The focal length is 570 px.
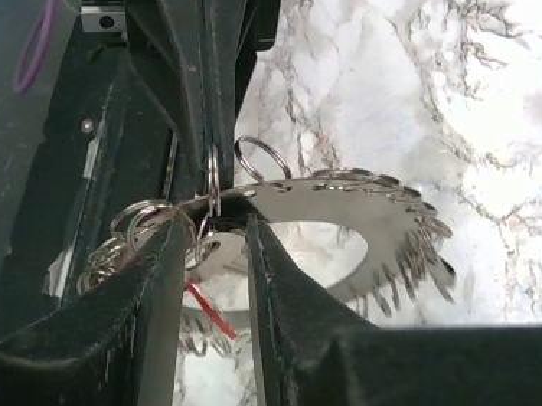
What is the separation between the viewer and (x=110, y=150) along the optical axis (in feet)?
1.473

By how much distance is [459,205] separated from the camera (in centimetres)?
35.6

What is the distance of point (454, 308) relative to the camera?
1.087 feet

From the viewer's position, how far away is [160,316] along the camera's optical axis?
0.113 metres

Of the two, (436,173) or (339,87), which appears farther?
(339,87)

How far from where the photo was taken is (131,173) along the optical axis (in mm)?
435

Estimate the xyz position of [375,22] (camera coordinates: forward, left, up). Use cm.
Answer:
(43.2, -8.0, 14.0)

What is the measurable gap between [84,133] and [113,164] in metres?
0.048

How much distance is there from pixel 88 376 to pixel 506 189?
0.333 m

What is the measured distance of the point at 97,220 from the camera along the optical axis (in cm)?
42.4

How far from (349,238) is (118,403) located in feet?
0.974

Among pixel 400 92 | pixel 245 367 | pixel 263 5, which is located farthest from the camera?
pixel 400 92

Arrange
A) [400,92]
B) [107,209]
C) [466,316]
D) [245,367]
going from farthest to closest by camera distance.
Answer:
[107,209] → [400,92] → [245,367] → [466,316]

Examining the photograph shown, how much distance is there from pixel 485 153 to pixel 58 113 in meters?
0.347

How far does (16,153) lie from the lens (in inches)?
18.83

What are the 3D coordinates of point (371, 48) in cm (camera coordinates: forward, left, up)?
(42.3, -7.5, 11.7)

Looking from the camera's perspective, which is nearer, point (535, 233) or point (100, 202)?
point (535, 233)

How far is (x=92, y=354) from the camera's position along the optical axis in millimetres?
66

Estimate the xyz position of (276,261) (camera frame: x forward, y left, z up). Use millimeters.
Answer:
(115, -1, -11)

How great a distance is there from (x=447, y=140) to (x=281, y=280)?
0.299m

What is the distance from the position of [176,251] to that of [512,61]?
327mm

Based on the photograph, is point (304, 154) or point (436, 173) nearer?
point (436, 173)

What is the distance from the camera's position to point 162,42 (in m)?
0.191
